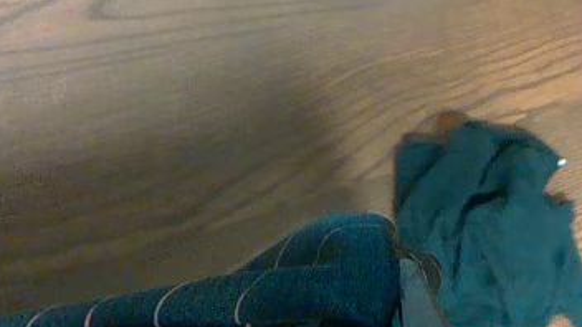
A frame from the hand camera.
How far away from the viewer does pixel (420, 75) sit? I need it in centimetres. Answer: 55.7 centimetres, roughly.
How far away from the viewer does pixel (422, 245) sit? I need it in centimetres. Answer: 44.2 centimetres, roughly.
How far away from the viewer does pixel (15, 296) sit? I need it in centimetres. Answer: 48.4 centimetres, roughly.
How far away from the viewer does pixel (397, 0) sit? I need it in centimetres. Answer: 59.1 centimetres, roughly.
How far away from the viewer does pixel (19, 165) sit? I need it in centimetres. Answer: 52.4 centimetres, roughly.
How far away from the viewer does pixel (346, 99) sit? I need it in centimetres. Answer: 54.8 centimetres, roughly.
